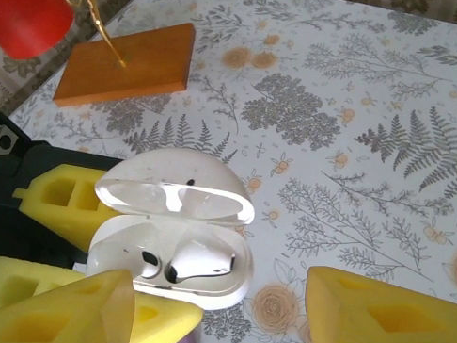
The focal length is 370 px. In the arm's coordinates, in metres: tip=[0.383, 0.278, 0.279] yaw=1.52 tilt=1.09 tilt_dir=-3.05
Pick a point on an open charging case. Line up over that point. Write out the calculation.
Open charging case: pixel (170, 204)
Where the gripper would land: (226, 292)
Error right in the picture ≈ -0.013 m
Error up in the picture ≈ 0.023 m
Picture right, in the arm's axes = (cos(yaw), sin(yaw)) = (cos(1.52), sin(1.52)) = (0.051, 0.999)
Picture up, in the arm's axes = (-sin(yaw), cos(yaw)) = (-0.999, 0.051)
Move = error right × picture right + error up × picture up = -0.013 × (0.051, 0.999) + 0.023 × (-0.999, 0.051) = (-0.024, -0.012) m
Target = tip + move = (0.383, 0.278) + (-0.024, -0.012) = (0.359, 0.266) m
Distance to move = √((-0.024)² + (-0.012)²) = 0.027 m
Lined up before moving (within 0.02 m)? 0.027 ≥ 0.02, so no
